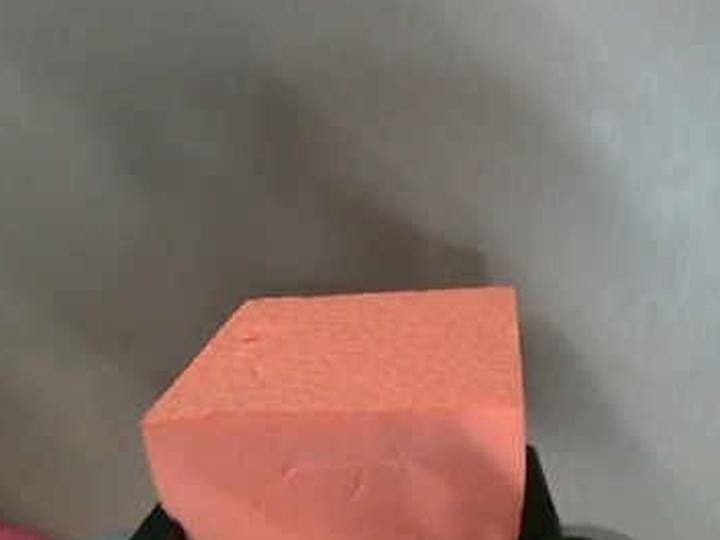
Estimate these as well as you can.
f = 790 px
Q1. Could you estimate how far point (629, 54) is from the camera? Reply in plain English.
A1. Maybe 6.9 inches.

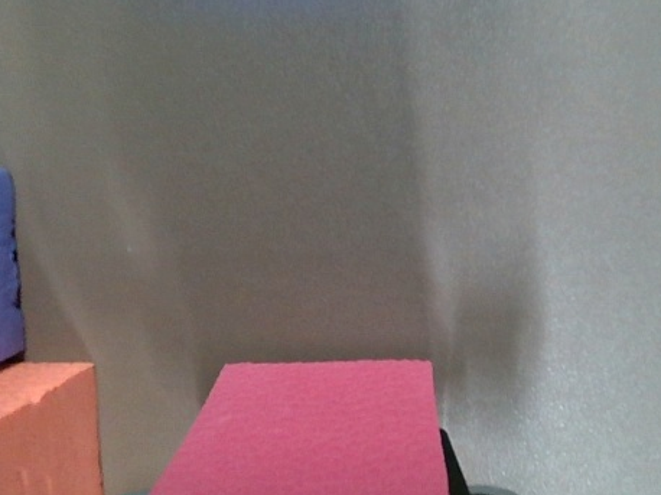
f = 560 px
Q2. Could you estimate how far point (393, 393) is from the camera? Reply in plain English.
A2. Maybe 5.4 inches.

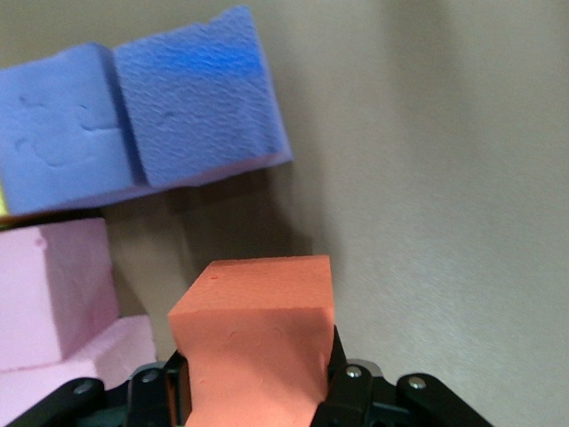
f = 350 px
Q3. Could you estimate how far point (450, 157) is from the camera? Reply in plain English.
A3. Maybe 7.4 inches.

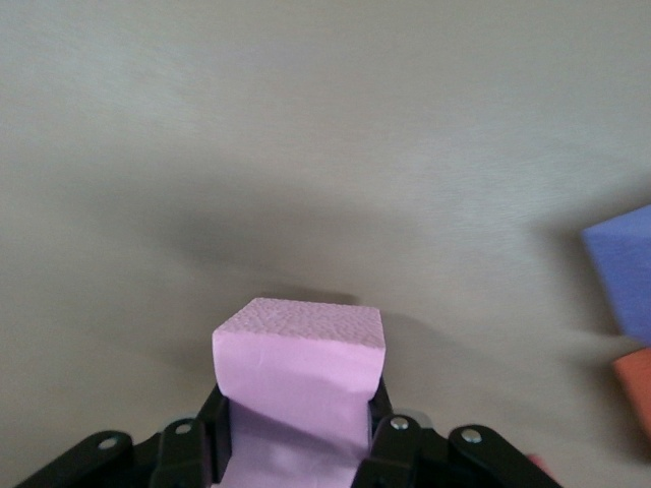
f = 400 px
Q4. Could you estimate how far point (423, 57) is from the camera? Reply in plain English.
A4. Maybe 7.7 inches.

